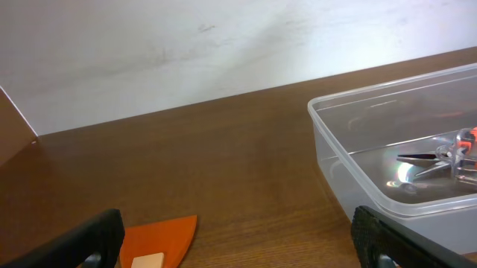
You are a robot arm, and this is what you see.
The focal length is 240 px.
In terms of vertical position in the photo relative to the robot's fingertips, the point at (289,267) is further down.
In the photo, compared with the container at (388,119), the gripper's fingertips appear lower.
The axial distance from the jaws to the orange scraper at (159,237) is 0.132m.
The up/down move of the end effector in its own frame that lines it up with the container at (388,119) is 0.054m down.
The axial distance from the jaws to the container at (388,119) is 0.234m.
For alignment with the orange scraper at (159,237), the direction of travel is left.
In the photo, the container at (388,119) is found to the right of the gripper.
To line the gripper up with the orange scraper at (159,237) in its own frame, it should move 0.094m left and 0.164m down.
